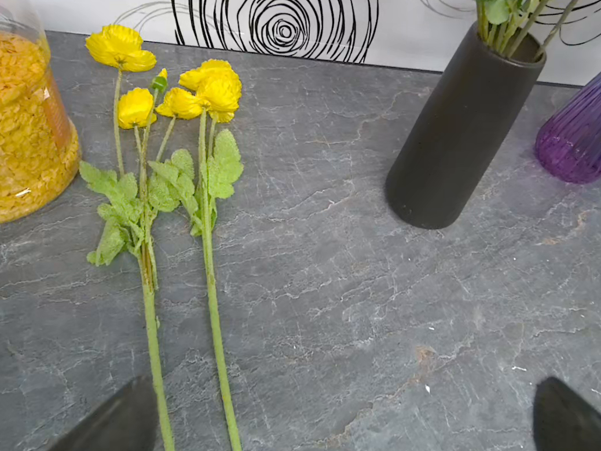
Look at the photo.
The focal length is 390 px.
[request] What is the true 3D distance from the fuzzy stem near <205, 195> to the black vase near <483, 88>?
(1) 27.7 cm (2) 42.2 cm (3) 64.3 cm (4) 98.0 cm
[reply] (1)
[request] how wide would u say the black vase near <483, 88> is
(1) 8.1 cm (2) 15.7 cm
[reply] (1)
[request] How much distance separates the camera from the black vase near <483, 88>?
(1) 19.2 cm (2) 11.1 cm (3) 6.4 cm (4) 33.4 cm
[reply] (4)
